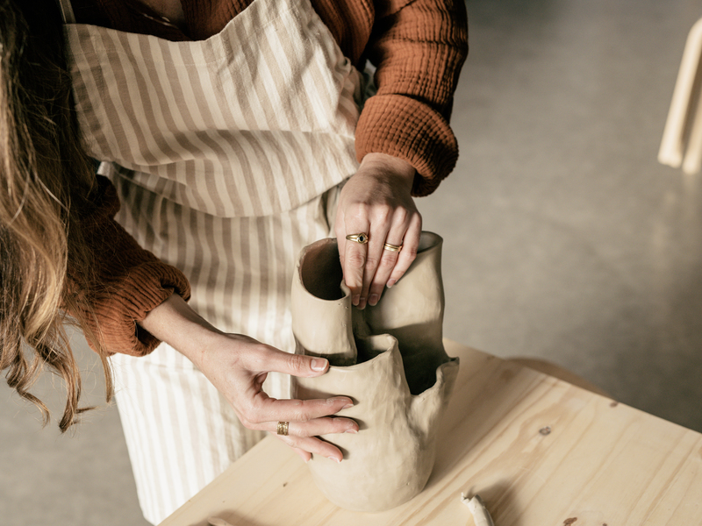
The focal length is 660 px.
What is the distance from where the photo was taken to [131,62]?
29.0 inches

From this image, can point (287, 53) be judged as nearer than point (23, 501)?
Yes

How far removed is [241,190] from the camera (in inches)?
34.6

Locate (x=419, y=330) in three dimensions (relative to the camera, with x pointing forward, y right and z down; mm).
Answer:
(739, 77, 77)

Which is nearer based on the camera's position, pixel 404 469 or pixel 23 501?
pixel 404 469

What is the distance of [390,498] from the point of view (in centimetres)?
70

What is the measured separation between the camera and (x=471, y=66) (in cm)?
341

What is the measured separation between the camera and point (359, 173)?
2.61 ft

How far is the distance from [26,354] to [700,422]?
1.51 m

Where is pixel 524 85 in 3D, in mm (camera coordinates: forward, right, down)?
(3188, 842, -864)

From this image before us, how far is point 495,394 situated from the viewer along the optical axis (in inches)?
33.4

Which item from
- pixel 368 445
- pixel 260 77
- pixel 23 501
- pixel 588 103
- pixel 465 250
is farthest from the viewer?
pixel 588 103

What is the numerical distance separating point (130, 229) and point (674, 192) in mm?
2096

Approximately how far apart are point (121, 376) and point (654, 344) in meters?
1.45

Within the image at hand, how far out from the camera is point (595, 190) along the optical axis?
242cm

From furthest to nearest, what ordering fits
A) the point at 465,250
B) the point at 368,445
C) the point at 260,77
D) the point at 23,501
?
the point at 465,250, the point at 23,501, the point at 260,77, the point at 368,445

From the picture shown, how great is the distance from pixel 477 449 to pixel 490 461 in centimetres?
2

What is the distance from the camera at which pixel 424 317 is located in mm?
734

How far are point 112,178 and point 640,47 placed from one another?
11.0 feet

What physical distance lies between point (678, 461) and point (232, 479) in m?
0.51

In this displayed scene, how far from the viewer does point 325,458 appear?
69 cm

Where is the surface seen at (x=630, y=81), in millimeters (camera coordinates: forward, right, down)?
(3147, 1341, -869)

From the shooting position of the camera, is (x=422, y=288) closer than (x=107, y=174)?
Yes
